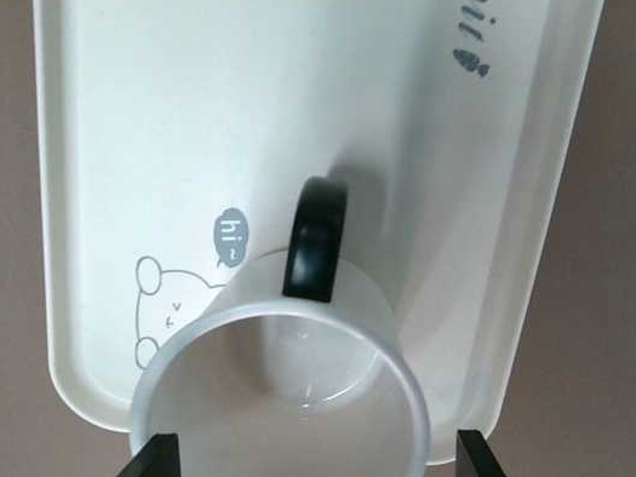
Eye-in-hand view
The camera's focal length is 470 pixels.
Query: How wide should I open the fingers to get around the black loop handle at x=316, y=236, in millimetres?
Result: About 16 millimetres
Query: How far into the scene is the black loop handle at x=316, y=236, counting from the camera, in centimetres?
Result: About 14.3 centimetres
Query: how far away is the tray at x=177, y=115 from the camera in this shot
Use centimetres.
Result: About 20.8 centimetres
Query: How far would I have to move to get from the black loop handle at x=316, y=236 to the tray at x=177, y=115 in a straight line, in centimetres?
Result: About 10.9 centimetres
